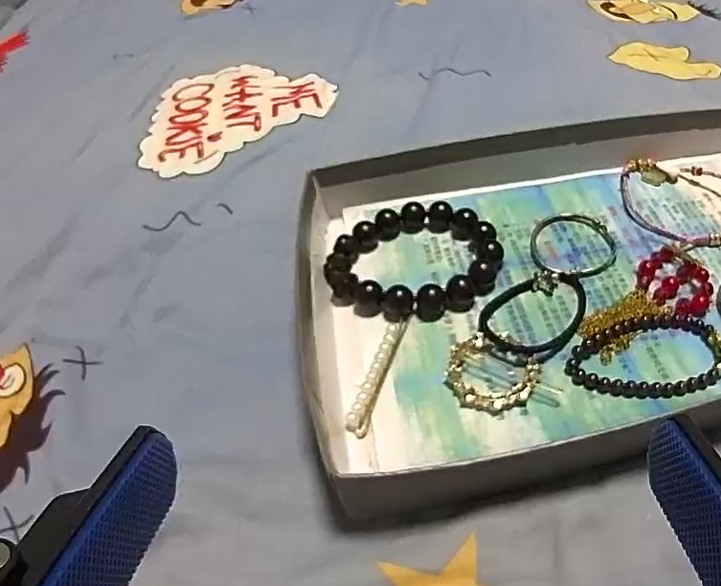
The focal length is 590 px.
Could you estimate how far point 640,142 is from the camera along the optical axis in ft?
1.087

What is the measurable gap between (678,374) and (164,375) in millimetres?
237

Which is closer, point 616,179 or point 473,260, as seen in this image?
point 473,260

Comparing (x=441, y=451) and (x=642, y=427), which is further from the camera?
(x=441, y=451)

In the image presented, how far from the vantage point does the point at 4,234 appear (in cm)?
36.3

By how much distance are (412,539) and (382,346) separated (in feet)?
0.305

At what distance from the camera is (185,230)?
347 mm

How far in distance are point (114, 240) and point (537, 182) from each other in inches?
10.36

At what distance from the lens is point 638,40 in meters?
0.458

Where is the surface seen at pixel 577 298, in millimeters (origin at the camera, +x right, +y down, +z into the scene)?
(104, 3, 270)

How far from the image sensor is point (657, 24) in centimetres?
48.7

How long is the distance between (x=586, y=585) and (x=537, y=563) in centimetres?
2.0

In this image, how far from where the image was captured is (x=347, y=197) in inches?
13.12

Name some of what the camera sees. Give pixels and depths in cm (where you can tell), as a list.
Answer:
- shallow grey tray (609, 440): 19.2 cm
- pearl hair clip (374, 378): 25.5 cm
- black bead bracelet (415, 259)
- blue cartoon-print sheet (127, 255): 33.6 cm
- gold chain (624, 311)
- red bead bracelet (677, 282)

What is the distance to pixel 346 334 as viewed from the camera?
0.907ft

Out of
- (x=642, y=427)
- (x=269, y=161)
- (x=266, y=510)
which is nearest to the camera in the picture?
(x=642, y=427)

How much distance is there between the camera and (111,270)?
0.329 meters

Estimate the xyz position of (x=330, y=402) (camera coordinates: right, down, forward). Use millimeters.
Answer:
(-13, 46, 245)
